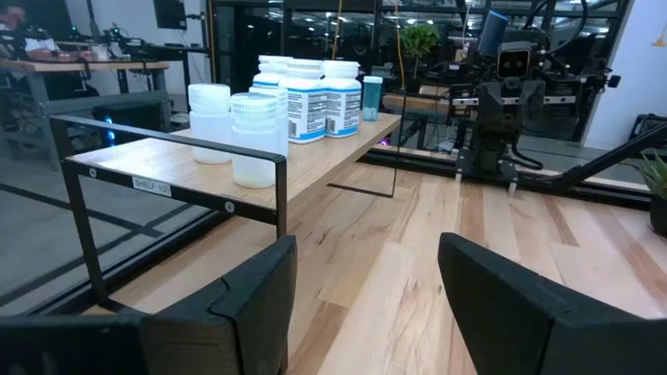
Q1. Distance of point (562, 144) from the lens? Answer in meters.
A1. 4.5

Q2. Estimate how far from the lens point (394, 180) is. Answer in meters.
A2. 0.7

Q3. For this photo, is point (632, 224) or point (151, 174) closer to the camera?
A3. point (151, 174)

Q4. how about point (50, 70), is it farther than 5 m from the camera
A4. no

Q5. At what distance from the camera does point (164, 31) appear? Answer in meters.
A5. 3.6

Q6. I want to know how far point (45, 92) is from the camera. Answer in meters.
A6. 2.9

